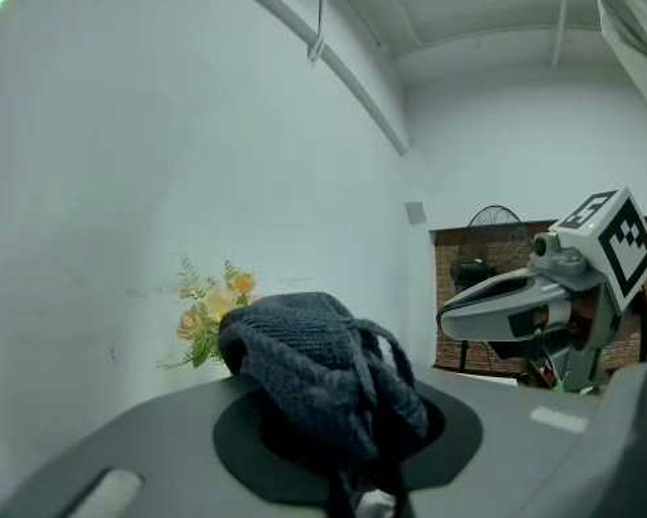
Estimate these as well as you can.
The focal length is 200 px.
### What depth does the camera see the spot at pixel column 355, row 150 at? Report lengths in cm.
97.9

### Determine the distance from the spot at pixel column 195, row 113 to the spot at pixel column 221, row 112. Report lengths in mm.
72

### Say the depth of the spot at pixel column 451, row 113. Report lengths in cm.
138.3

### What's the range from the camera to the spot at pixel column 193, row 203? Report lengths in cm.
38.3

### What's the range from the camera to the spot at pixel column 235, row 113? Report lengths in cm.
45.4

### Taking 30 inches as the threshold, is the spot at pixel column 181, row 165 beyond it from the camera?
no

